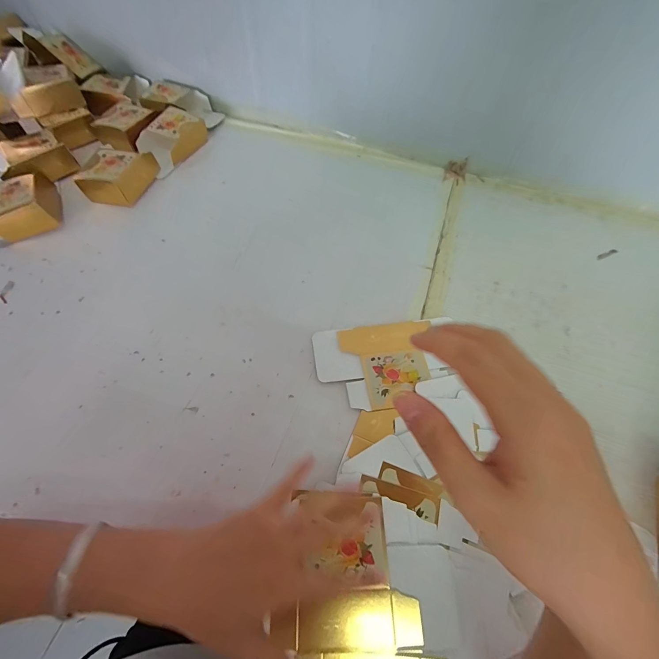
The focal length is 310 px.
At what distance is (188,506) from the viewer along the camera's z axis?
11.97 inches

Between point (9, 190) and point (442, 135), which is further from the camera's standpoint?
point (442, 135)

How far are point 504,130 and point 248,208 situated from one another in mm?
462

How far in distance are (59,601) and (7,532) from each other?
8.5 cm

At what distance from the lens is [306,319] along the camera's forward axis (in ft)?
1.36

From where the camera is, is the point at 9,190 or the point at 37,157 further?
the point at 37,157

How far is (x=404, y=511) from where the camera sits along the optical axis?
0.30 m

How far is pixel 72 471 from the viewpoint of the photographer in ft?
1.04

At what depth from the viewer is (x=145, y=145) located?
0.54 m

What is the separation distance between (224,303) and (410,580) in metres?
0.36

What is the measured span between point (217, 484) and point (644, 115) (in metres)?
0.80

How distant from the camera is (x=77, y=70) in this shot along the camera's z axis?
24.33 inches

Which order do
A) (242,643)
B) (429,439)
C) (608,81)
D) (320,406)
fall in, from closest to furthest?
(429,439) < (242,643) < (320,406) < (608,81)

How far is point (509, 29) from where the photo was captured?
1.552 feet

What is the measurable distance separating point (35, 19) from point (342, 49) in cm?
63.3

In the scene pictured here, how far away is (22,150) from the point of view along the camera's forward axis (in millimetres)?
495

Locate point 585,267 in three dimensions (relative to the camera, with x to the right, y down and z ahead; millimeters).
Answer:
(390, -95, 476)

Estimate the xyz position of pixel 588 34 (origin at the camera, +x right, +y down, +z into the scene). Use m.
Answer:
(0.374, -0.426, 0.450)

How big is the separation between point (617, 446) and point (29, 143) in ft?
3.06

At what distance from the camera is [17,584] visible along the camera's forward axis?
0.735ft

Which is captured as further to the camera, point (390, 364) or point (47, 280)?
point (47, 280)

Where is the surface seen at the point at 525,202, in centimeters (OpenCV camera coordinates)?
(34.3, -22.3, 54.5)

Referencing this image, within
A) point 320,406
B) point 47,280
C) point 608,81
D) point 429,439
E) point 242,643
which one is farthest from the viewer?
point 608,81
